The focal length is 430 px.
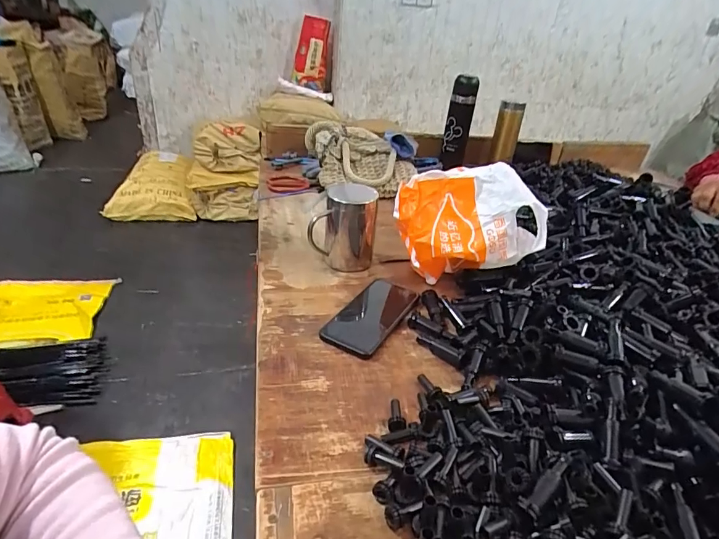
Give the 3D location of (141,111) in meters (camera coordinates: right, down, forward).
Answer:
(-1.210, -0.878, 2.409)

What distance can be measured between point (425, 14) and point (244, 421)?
7.184 feet

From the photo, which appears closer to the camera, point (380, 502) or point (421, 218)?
point (380, 502)

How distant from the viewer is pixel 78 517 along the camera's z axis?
30.4 cm

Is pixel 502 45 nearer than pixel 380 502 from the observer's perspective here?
No

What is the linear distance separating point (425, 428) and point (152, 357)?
128.4 centimetres

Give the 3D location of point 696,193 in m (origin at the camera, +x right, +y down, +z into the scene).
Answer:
(0.732, -0.164, 0.943)

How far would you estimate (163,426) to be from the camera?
1.272m

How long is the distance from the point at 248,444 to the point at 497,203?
3.195 ft

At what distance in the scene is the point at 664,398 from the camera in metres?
0.428

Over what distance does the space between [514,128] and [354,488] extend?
3.265ft

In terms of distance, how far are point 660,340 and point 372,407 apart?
34.3 cm

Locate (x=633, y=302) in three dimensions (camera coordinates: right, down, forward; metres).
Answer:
(0.353, 0.042, 0.559)

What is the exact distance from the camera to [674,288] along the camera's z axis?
58.7 centimetres

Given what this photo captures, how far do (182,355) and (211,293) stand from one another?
1.188 feet

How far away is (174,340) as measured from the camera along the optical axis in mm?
1545

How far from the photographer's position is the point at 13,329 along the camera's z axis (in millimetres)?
1503

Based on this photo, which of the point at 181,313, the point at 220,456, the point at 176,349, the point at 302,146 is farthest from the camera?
the point at 181,313

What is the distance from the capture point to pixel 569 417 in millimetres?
421

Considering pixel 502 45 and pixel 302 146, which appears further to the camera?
pixel 502 45

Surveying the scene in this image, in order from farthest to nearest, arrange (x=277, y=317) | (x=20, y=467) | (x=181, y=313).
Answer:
(x=181, y=313) → (x=277, y=317) → (x=20, y=467)

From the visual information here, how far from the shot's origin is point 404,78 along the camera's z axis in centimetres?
257.2

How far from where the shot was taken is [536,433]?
39.6 centimetres
